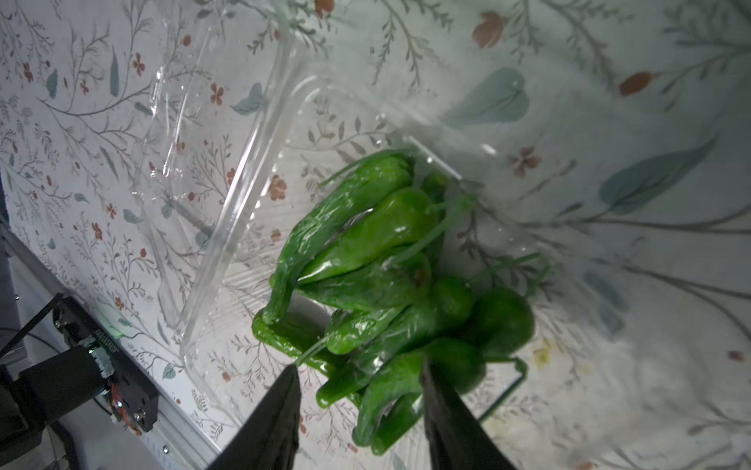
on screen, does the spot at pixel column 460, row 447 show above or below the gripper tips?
below
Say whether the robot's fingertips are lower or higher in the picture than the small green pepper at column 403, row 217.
lower
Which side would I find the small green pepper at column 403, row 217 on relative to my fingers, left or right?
right
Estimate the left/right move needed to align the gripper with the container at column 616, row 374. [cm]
right 10.4 cm
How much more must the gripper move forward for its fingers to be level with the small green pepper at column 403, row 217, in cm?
roughly 3.1 cm
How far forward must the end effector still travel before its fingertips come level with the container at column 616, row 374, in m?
roughly 0.011 m
